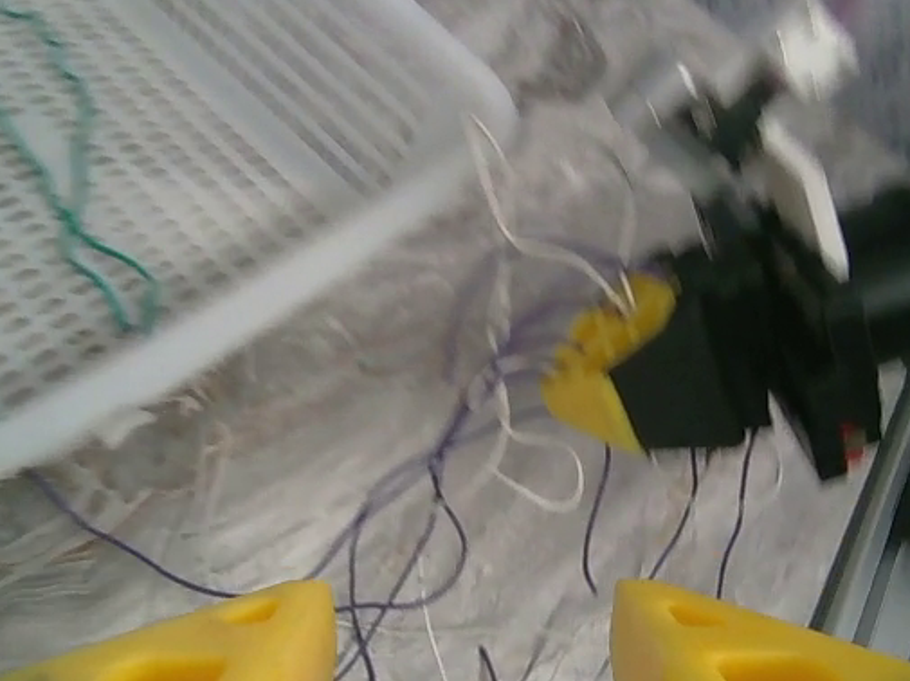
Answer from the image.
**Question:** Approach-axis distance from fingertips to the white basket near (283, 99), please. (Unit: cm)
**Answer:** 31.8

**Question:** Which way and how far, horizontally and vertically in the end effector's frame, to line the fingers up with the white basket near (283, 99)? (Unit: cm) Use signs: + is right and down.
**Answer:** (-9.8, -3.3)

